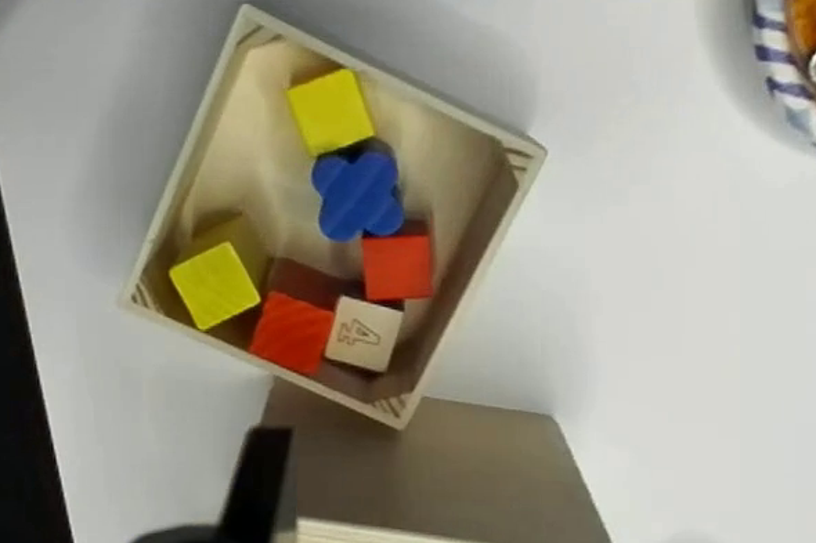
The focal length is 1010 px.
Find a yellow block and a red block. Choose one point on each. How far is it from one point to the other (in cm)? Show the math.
Yellow block: pixel (329, 112), depth ≈ 42.2 cm
Red block: pixel (397, 257), depth ≈ 43.9 cm
Difference across the image ≈ 6.5 cm
Depth difference = 43.9 - 42.2 = 1.7 cm
Total distance = √(difference across the image² + depth difference²) = √(6.5² + 1.7²) = 6.7 cm
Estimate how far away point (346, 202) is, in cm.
42.2
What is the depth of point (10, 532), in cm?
139.5
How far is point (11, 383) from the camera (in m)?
1.32
